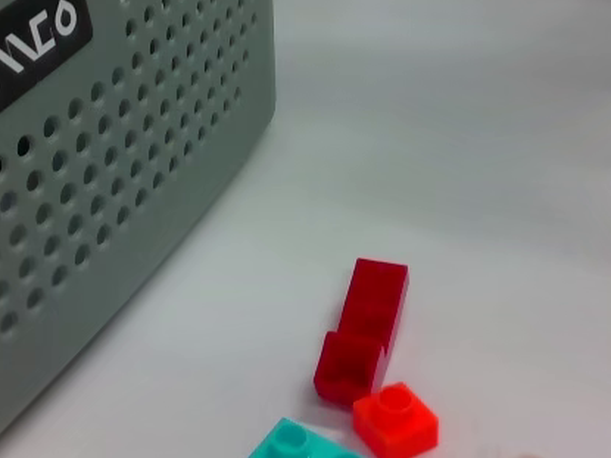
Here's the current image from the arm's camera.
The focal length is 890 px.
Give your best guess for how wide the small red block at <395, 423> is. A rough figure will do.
2 centimeters
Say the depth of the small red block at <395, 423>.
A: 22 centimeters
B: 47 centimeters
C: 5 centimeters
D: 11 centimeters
A
